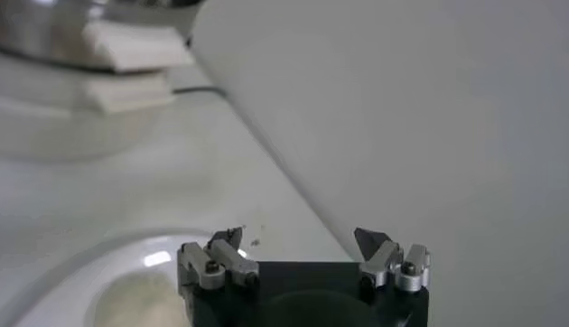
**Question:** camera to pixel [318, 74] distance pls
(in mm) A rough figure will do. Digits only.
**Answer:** 492

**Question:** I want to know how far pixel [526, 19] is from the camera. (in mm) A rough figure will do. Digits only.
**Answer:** 328

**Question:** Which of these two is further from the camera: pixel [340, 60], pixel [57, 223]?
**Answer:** pixel [340, 60]

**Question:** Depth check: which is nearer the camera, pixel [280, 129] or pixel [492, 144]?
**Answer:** pixel [492, 144]

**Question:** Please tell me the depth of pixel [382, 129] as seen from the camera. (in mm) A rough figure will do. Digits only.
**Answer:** 453

